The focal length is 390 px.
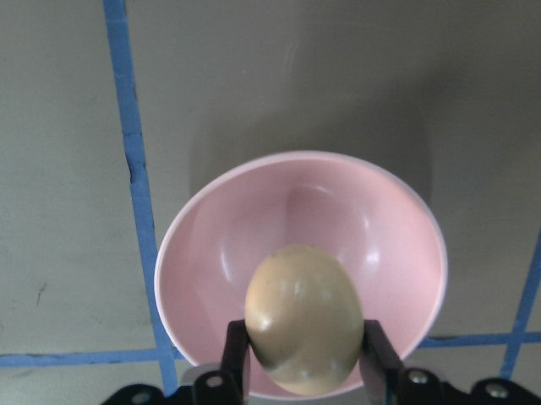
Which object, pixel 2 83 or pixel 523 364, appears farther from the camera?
pixel 523 364

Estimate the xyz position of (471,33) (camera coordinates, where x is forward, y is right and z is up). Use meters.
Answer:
(0.194, 0.098, 0.084)

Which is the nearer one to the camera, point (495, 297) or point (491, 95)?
point (491, 95)

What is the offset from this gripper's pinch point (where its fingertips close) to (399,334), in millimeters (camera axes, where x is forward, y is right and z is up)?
(41, 53, -10)

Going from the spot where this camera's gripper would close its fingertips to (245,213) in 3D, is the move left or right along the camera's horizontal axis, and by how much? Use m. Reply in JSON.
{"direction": "left", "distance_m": 0.027}

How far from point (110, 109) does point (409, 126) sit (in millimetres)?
157

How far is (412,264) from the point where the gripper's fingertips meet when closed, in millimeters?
73

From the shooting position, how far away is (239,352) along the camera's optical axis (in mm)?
131

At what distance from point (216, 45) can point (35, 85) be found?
0.303 ft

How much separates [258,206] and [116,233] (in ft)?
0.279

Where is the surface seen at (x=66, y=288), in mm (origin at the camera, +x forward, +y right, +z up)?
(237, -126, -53)

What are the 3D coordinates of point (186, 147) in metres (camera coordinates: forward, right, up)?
(0.207, -0.047, 0.029)

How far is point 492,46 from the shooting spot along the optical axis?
197 mm

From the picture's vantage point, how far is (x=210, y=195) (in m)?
0.175

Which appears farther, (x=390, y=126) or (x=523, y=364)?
(x=523, y=364)

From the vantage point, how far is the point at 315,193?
0.687 feet

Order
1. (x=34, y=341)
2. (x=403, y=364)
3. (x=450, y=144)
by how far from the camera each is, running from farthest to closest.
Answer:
(x=34, y=341) > (x=450, y=144) > (x=403, y=364)

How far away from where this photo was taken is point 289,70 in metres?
0.196

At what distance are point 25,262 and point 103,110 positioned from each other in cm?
10.6

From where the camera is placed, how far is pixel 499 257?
0.795 feet

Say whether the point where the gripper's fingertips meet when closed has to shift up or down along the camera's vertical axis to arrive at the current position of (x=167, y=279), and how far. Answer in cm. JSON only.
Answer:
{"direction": "up", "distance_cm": 2.2}

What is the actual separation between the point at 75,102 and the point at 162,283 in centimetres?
10.3

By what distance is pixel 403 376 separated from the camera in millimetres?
112

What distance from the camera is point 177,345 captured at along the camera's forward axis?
187 mm

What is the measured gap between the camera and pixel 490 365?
0.901 feet

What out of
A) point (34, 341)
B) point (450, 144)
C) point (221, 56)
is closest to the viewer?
point (221, 56)

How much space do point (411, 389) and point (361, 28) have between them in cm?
16.0
